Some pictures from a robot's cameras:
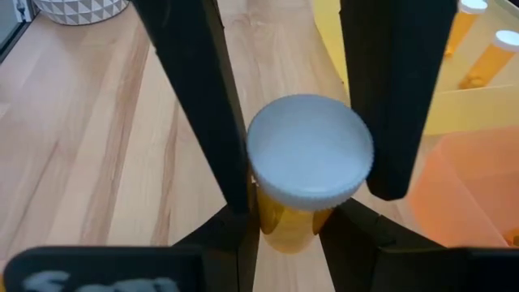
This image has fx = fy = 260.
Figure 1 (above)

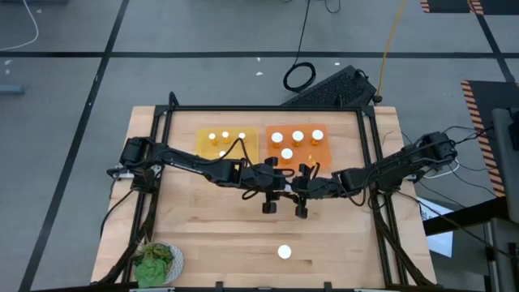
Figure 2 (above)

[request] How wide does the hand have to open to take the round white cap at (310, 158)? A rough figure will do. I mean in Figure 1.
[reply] ~1 inch
